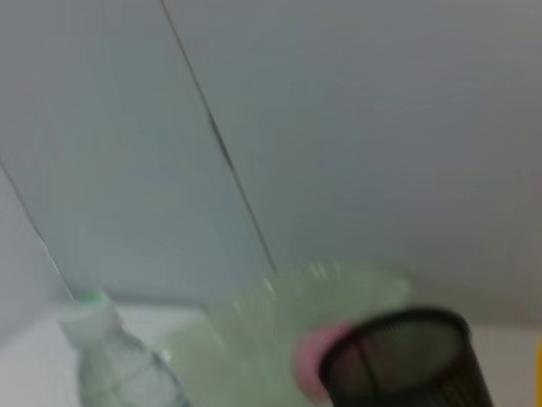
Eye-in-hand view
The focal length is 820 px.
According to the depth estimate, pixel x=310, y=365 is 56cm from the camera.
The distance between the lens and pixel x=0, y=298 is 98cm.
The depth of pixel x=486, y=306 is 61cm.
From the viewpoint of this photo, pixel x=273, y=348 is 68cm away.
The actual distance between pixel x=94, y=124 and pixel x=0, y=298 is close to 30cm.
